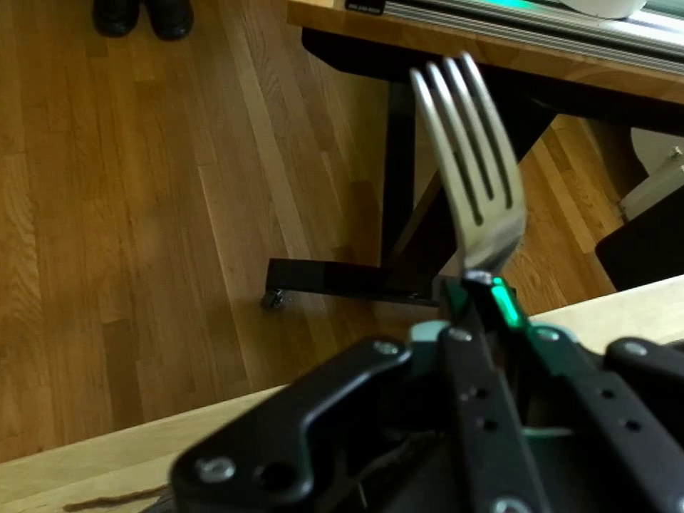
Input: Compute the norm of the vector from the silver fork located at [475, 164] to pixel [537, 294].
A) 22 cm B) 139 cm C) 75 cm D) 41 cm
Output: B
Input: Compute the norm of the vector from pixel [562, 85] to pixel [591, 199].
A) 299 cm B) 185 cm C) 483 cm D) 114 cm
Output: D
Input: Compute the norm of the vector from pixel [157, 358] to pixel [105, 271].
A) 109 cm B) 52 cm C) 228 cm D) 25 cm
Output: D
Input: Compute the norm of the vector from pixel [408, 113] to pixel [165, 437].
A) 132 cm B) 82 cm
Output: A
